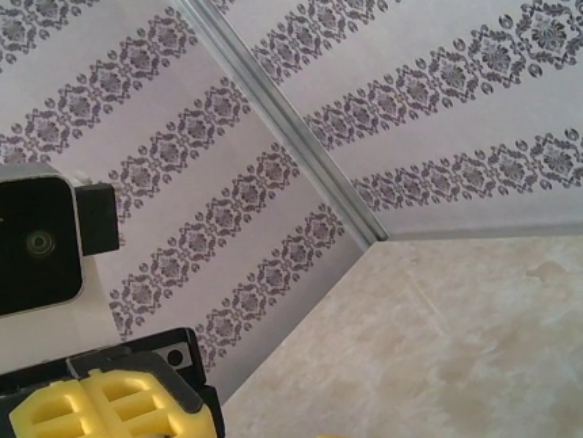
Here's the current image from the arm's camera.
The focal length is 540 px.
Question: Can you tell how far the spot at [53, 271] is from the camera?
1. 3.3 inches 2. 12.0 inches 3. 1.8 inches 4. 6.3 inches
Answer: 4.

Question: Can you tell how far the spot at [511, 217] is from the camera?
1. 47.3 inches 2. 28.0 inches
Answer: 2.

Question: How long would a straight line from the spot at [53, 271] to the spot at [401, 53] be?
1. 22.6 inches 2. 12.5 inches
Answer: 1.

